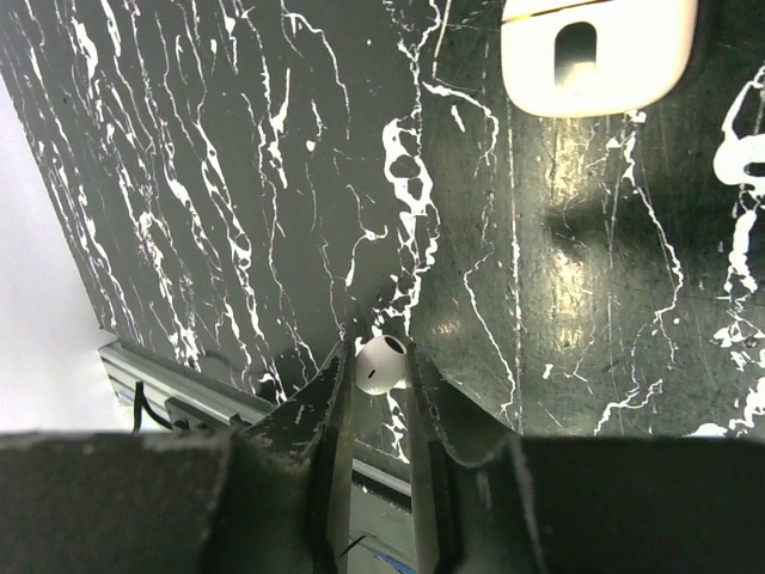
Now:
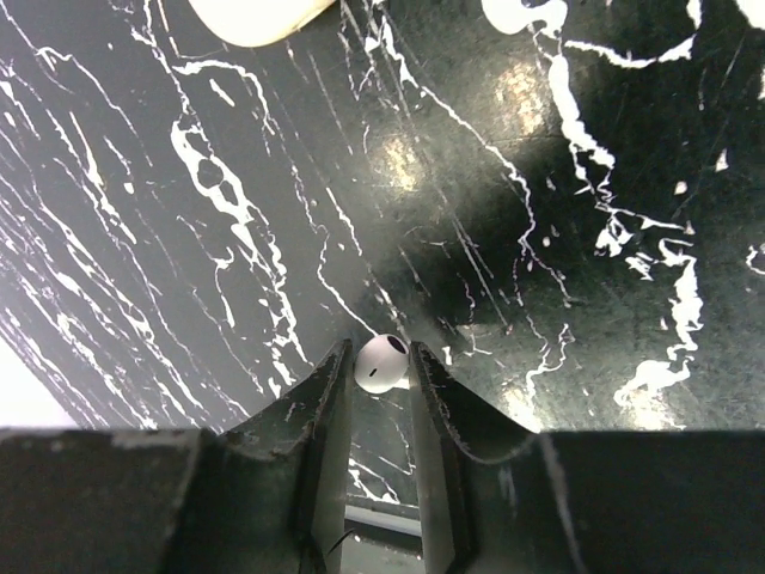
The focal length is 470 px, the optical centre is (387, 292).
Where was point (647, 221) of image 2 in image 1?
[759, 334]
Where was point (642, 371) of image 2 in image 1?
[703, 429]
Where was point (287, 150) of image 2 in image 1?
[494, 180]
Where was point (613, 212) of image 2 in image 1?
[738, 319]
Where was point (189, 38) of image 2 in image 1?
[452, 71]
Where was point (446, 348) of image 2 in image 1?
[549, 365]
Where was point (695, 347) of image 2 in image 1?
[752, 425]
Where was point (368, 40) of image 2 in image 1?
[612, 140]
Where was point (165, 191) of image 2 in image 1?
[348, 163]
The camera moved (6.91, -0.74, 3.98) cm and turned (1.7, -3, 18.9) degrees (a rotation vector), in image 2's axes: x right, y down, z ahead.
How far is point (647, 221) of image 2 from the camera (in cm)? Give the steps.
Same point in image 1: (759, 334)
Lens distortion: small
With the camera's turn undone = (759, 334) rotated by (-1.7, 3, -18.9) degrees = (796, 218)
Disparity in x = 796 - 647 = 149 px
Pixels from centre = 796 - 387 = 409 px
Depth = (focal length · move right - pixels from centre · move ahead) / disparity = (470 · 6.91 - 409 · 3.98) / 149 = (3247.7 - 1627.82) / 149 = 1619.88 / 149 = 10.9 cm
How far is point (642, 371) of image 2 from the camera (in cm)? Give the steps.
Same point in image 1: (703, 429)
Lens distortion: small
With the camera's turn undone = (703, 429) rotated by (-1.7, 3, -18.9) degrees = (773, 330)
Disparity in x = 773 - 642 = 131 px
Pixels from centre = 773 - 387 = 386 px
Depth = (focal length · move right - pixels from centre · move ahead) / disparity = (470 · 6.91 - 386 · 3.98) / 131 = (3247.7 - 1536.28) / 131 = 1711.42 / 131 = 13.1 cm
